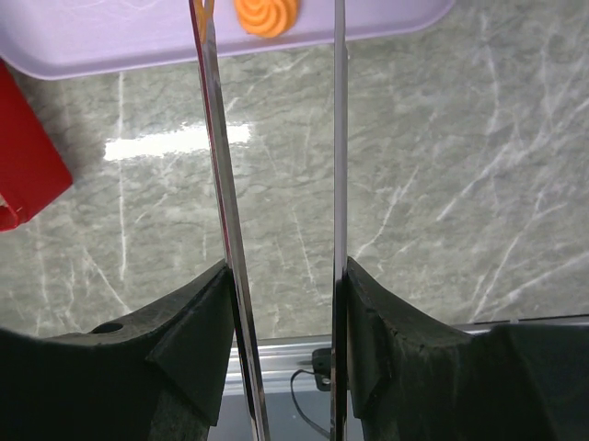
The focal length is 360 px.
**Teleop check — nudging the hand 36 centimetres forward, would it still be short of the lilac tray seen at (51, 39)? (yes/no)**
No.

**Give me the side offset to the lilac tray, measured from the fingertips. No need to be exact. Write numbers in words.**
Left seventeen centimetres.

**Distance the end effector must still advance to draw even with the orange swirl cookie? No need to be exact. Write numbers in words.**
Sixteen centimetres.

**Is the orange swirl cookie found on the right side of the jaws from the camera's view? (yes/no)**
No.

